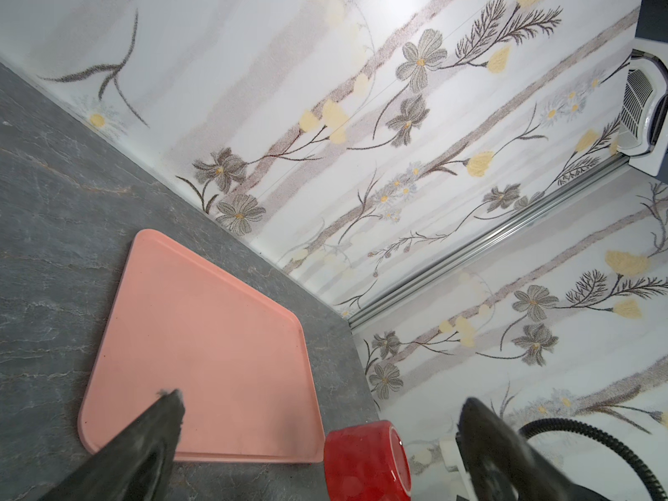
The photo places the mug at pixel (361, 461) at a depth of 0.333 metres.
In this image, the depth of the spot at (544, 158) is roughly 0.805 metres.
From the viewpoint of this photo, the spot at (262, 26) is 0.433 metres away.
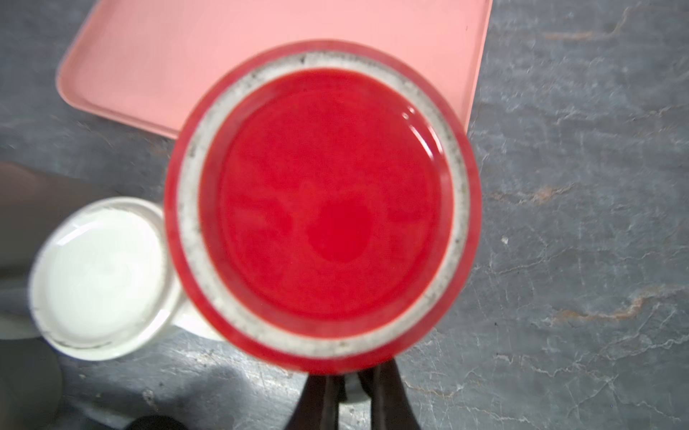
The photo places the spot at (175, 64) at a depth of 0.242 metres.
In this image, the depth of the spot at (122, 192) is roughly 0.220 metres.
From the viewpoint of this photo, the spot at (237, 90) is 0.068 metres away.
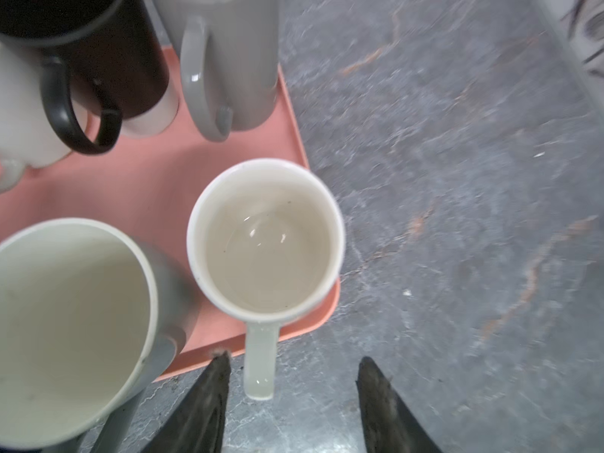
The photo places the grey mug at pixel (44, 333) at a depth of 0.115 metres.
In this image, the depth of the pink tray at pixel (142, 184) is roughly 0.216 metres.
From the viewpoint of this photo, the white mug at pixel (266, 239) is 0.217 metres away.
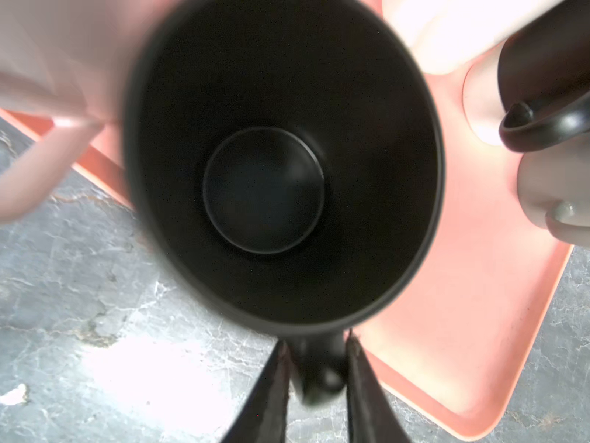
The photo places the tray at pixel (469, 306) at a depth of 0.191 metres.
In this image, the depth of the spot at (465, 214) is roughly 0.188 metres.
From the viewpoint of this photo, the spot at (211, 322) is 0.151 metres away.
